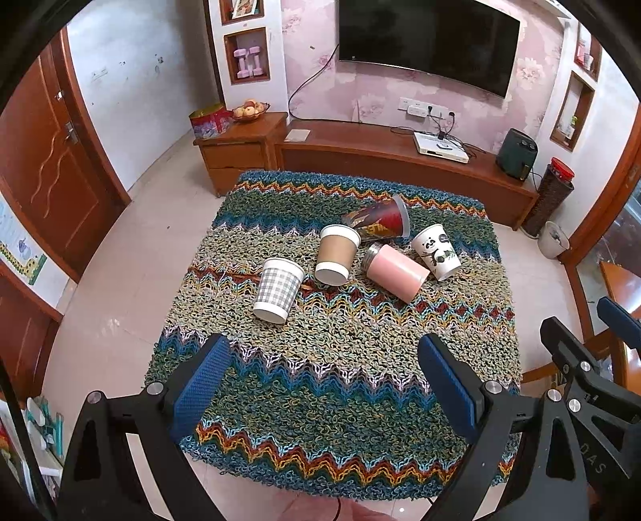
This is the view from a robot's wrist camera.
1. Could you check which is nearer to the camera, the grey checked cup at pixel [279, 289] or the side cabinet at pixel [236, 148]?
The grey checked cup is nearer.
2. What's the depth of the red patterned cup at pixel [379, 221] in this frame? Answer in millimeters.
The red patterned cup at pixel [379, 221] sits about 424 mm away.
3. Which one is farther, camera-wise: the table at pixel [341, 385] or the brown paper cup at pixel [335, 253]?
Farther: the brown paper cup
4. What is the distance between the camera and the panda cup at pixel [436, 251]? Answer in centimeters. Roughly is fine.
About 39 cm.
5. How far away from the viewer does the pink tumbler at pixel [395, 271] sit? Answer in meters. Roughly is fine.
I'd say 0.37 m.
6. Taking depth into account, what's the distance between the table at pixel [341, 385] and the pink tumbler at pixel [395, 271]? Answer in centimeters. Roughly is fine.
Approximately 19 cm.
